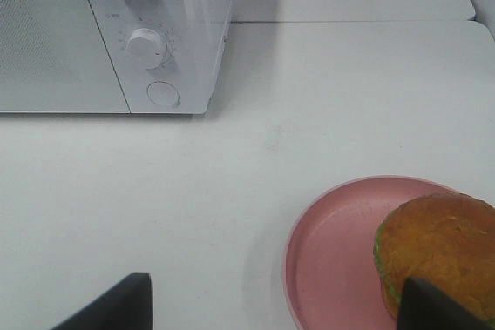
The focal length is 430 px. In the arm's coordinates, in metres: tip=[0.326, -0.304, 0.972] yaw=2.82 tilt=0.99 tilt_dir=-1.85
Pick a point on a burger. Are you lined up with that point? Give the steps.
Burger: at (454, 257)
Spot straight below the gripper: below the image
Error right in the image: about 0.106 m
Error up in the image: about 0.083 m
Image right, in the arm's axes = (cos(yaw), sin(yaw)) = (cos(2.82), sin(2.82)) = (-0.949, 0.316)
Image up, in the arm's axes = (-sin(yaw), cos(yaw)) = (-0.316, -0.949)
Move = error right * image right + error up * image up = 0.106 * (-0.949, 0.316) + 0.083 * (-0.316, -0.949) = (-0.127, -0.045) m
Goal = tip + move = (0.326, -0.304) + (-0.127, -0.045) = (0.199, -0.349) m
Distance to move = sqrt((-0.127)^2 + (-0.045)^2) = 0.135 m
Lined up (within 0.02 m)? 0.135 >= 0.02, so no
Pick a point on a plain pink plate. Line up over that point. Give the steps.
Plain pink plate: at (335, 261)
Spot straight below the gripper: below the image
Error right in the image: about 0.042 m
Error up in the image: about 0.130 m
Image right, in the arm's axes = (cos(yaw), sin(yaw)) = (cos(2.82), sin(2.82)) = (-0.949, 0.316)
Image up, in the arm's axes = (-sin(yaw), cos(yaw)) = (-0.316, -0.949)
Move = error right * image right + error up * image up = 0.042 * (-0.949, 0.316) + 0.130 * (-0.316, -0.949) = (-0.081, -0.110) m
Goal = tip + move = (0.326, -0.304) + (-0.081, -0.110) = (0.245, -0.414) m
Distance to move = sqrt((-0.081)^2 + (-0.110)^2) = 0.137 m
Already lined up (within 0.02 m)? 0.137 >= 0.02, so no
